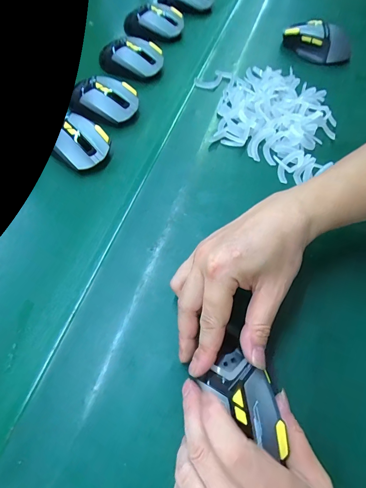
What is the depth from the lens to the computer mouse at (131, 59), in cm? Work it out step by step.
Edge pixels: (100, 51), (163, 65)
Actual size parallel to the image plane ≈ 11.1 cm
Size in the image = √((163 - 100)² + (65 - 51)²) = 65 px
Focal length ≈ 300 px
Depth = focal length · actual size / size in the image = 300 · 11.1 / 65 = 51.2 cm
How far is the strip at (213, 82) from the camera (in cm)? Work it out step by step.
Edge pixels: (195, 87), (232, 73)
Actual size parallel to the image plane ≈ 6.3 cm
Size in the image = √((232 - 195)² + (87 - 73)²) = 40 px
Depth = focal length · actual size / size in the image = 300 · 6.3 / 40 = 47.2 cm
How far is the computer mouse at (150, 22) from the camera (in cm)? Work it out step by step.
Edge pixels: (124, 19), (184, 25)
Actual size parallel to the image plane ≈ 11.8 cm
Size in the image = √((184 - 124)² + (25 - 19)²) = 60 px
Depth = focal length · actual size / size in the image = 300 · 11.8 / 60 = 59.0 cm
